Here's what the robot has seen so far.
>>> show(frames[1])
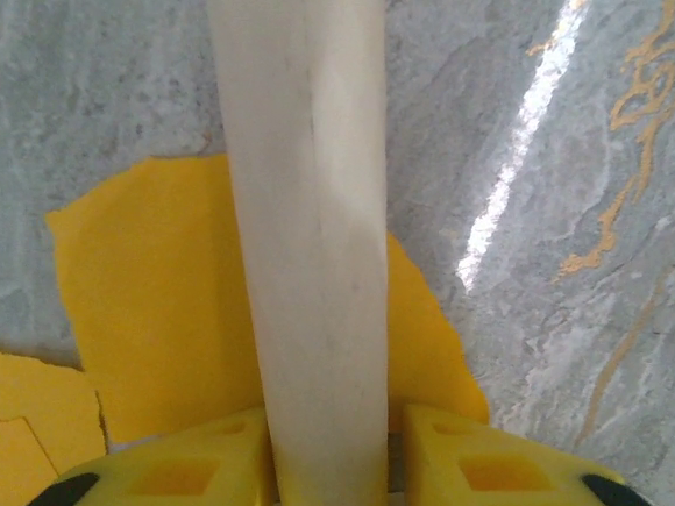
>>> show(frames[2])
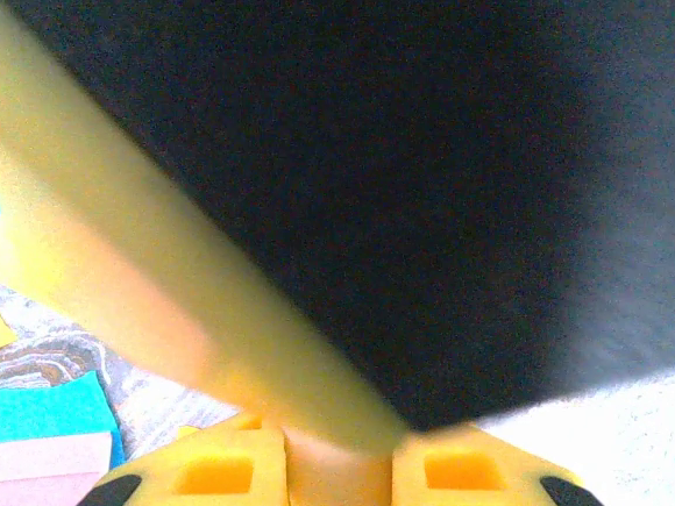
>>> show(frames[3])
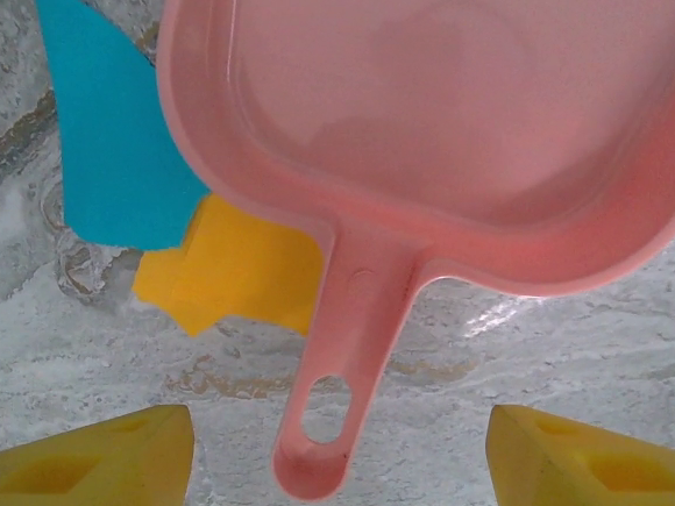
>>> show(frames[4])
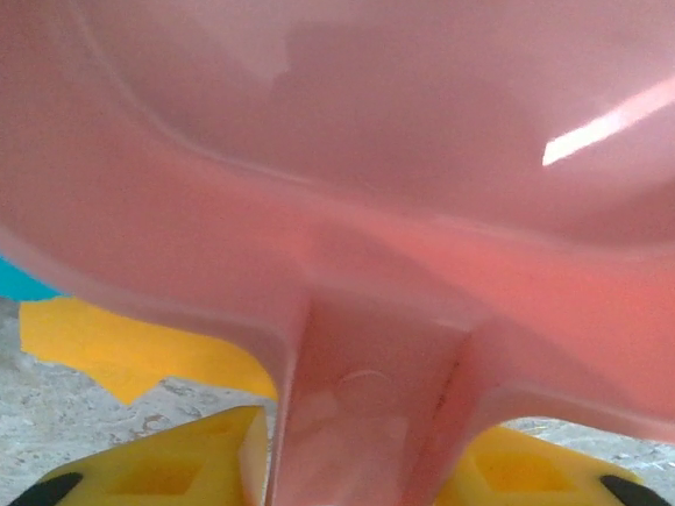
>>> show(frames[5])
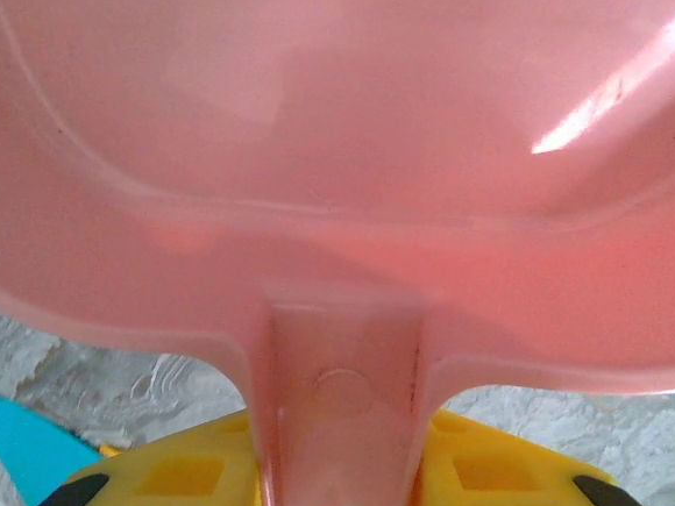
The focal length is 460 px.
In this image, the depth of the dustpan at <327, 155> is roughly 3.2 inches.
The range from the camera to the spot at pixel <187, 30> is 3.0 inches.
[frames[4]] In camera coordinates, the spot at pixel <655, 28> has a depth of 2.4 inches.
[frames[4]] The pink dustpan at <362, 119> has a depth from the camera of 2.9 inches.
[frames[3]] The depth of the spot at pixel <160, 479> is 3.0 inches.
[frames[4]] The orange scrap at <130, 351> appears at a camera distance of 4.4 inches.
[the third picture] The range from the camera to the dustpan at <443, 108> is 5.4 inches.
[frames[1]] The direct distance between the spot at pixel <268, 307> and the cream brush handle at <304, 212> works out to 0.6 inches.
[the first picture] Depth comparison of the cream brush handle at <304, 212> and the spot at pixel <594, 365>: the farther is the spot at pixel <594, 365>.
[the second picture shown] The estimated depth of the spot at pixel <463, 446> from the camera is 2.7 inches.
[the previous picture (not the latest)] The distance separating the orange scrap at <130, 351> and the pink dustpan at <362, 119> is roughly 3.2 inches.
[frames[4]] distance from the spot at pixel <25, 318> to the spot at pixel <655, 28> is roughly 5.4 inches
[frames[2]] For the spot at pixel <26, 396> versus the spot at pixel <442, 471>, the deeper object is the spot at pixel <26, 396>.
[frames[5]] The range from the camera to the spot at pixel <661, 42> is 3.0 inches.
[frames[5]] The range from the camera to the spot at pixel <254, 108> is 3.2 inches.
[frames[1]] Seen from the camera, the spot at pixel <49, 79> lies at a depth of 2.7 inches.
